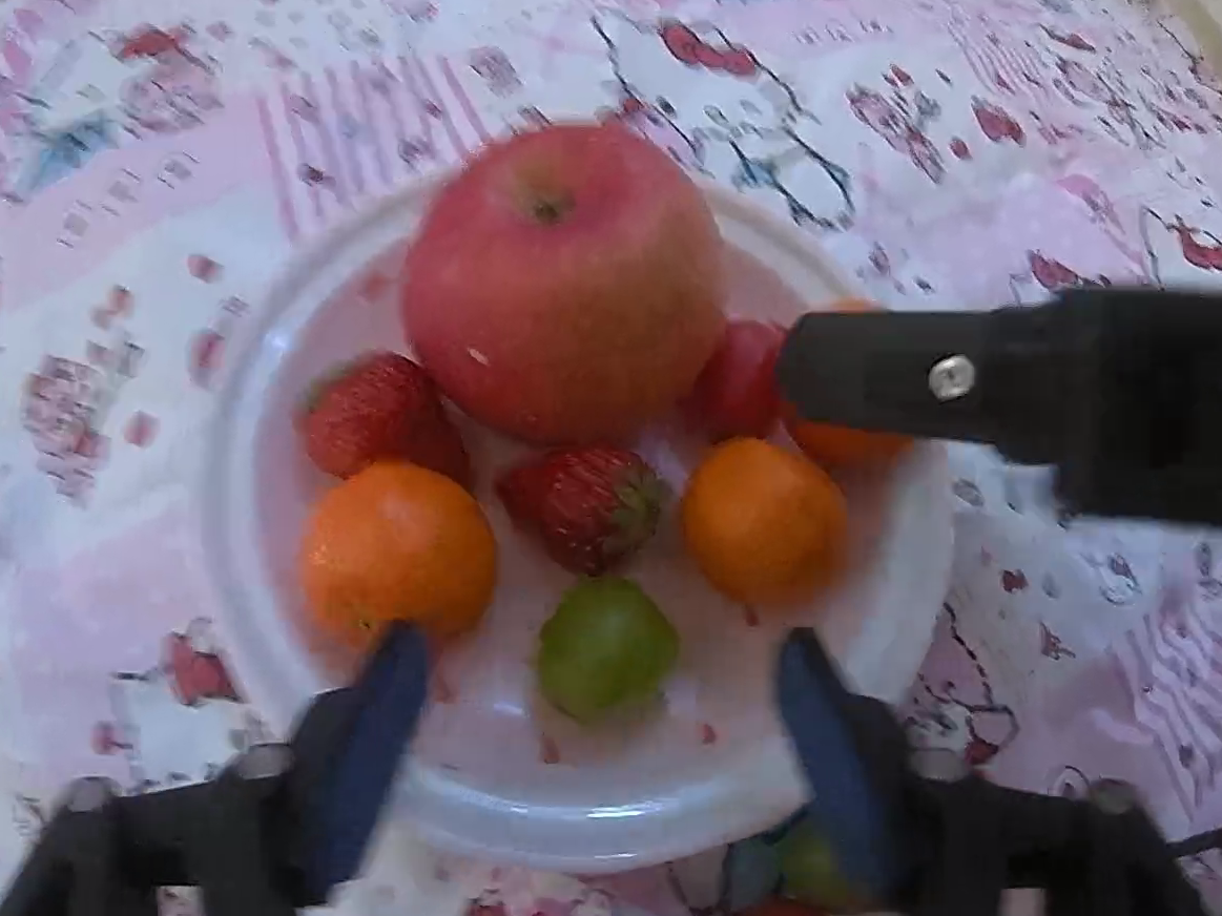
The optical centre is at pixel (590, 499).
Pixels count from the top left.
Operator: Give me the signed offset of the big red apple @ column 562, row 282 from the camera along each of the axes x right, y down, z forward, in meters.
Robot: (-0.007, -0.037, 0.124)
